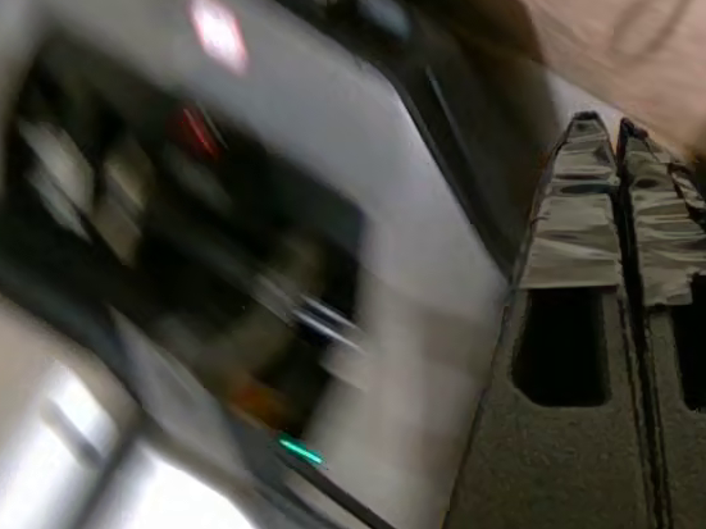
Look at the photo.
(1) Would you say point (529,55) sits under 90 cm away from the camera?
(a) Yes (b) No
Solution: (a) Yes
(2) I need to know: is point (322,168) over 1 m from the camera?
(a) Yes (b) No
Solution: (b) No
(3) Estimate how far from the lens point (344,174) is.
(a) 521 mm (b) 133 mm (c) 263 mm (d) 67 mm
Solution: (a) 521 mm
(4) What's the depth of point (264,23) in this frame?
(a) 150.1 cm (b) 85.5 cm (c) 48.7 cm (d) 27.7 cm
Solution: (c) 48.7 cm
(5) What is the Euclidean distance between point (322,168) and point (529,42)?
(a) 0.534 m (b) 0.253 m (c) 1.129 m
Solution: (b) 0.253 m
